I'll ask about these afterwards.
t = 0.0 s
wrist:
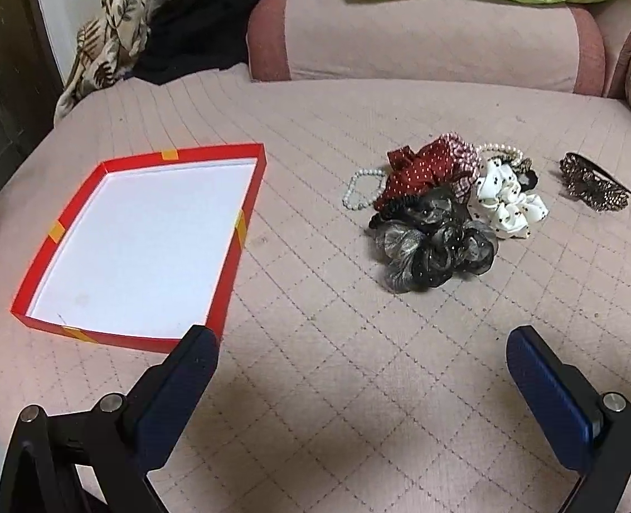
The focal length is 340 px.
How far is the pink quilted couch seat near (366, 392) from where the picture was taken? About 22.2 cm from the camera.
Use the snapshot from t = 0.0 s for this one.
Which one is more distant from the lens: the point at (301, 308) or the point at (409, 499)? The point at (301, 308).
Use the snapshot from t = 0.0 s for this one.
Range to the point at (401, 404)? 21.3 cm or so.
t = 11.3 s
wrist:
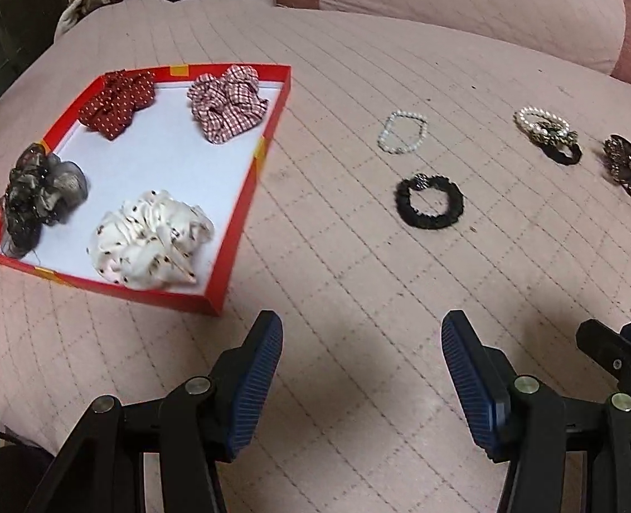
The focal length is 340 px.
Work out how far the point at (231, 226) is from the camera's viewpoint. Around 21.2 cm.
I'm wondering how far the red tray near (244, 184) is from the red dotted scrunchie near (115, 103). I'd say 19.2 cm.
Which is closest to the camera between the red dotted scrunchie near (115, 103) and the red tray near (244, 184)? Closer: the red tray
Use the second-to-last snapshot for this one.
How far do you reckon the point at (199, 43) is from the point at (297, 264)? Around 63.4 cm.
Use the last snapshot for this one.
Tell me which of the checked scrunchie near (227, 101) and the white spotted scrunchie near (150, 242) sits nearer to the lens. Going with the white spotted scrunchie.
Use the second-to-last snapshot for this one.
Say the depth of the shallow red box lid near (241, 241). The depth is 31.6 cm.
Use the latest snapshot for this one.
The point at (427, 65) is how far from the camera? About 37.0 cm from the camera.
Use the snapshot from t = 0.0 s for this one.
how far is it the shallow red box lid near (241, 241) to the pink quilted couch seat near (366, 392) I get 17.6 cm.
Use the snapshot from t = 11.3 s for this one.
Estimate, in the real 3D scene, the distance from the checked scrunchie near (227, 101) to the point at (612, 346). Straight line: 33.6 cm.
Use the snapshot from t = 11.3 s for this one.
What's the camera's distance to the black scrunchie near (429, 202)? 25.8 cm.
